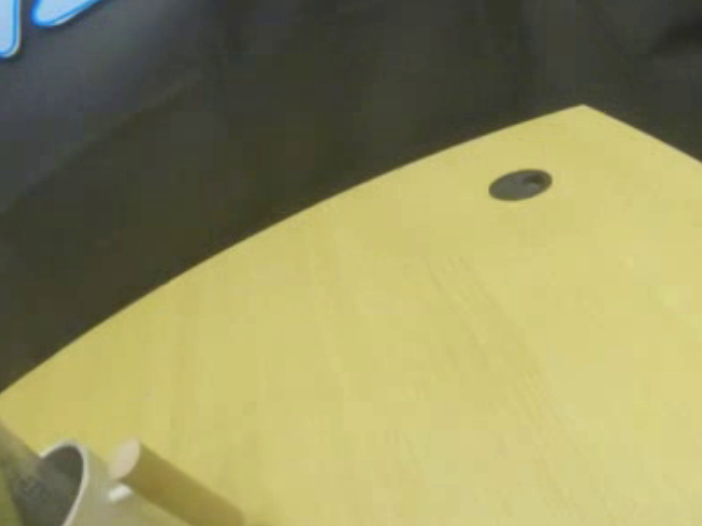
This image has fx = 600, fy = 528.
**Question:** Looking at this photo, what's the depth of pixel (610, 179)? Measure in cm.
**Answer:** Around 45.6 cm

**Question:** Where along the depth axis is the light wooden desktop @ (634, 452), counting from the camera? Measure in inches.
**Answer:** Around 9.1 in

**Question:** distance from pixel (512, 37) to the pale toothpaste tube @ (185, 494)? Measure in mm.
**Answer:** Around 631 mm

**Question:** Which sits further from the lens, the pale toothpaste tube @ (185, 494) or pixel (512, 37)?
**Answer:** Pixel (512, 37)

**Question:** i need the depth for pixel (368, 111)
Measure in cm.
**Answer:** Around 64.5 cm

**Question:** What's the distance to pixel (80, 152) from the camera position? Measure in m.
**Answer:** Around 0.597 m

